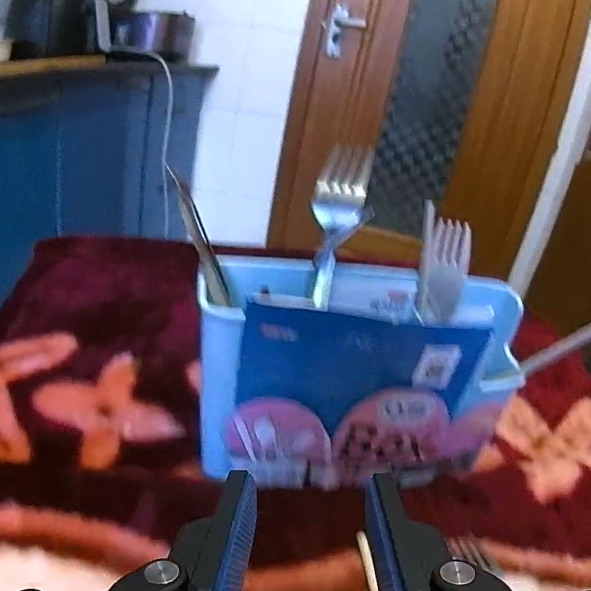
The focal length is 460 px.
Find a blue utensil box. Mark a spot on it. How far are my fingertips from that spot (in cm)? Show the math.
Where the fingertips would meet: at (314, 485), depth ≈ 13.1 cm
Blue utensil box: at (418, 428), depth ≈ 24.4 cm
Forward = object depth - fingertip depth = 24.4 - 13.1 = 11.3 cm
Right of the fingertips ≈ 5.6 cm
Down from the fingertips ≈ 0.0 cm
Distance = sqrt(forward^2 + right^2 + down^2) = sqrt(11.3^2 + 5.6^2 + 0.0^2) = 12.6 cm
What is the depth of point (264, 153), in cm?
141.6
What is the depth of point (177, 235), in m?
1.50
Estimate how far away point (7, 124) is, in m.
0.54
